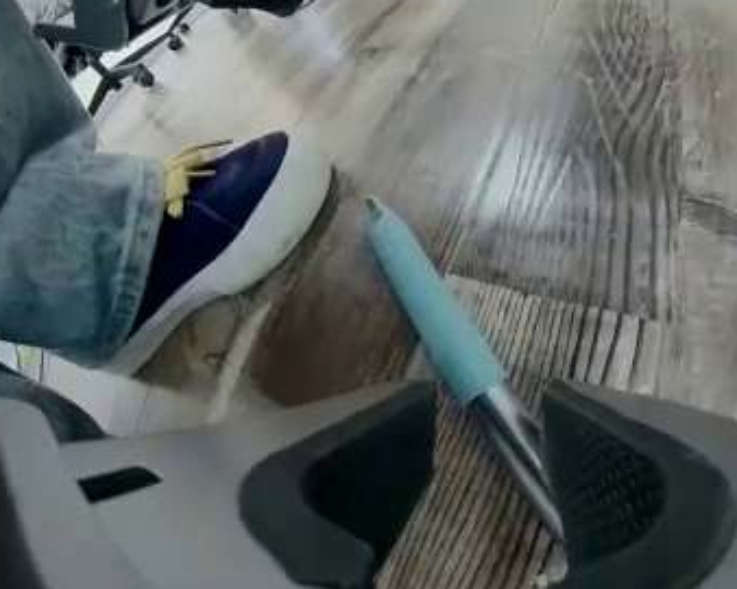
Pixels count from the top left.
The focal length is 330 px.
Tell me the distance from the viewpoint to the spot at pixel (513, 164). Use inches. ~6.1in
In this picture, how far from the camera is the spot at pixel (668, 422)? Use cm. ~5.6cm
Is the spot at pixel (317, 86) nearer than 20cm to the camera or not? No
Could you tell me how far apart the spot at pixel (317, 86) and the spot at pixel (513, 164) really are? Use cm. ~25.9cm
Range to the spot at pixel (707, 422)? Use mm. ~49mm
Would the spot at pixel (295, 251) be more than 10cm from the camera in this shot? Yes
